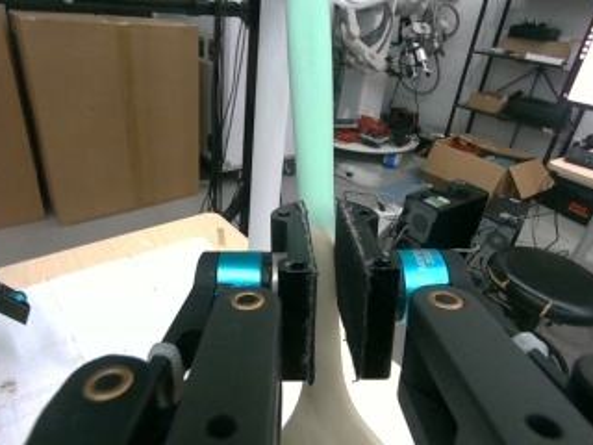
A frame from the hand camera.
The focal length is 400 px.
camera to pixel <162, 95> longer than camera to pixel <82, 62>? yes
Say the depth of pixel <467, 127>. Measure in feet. 10.4
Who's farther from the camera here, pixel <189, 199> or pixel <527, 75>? pixel <527, 75>
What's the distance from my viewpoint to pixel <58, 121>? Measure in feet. 5.5
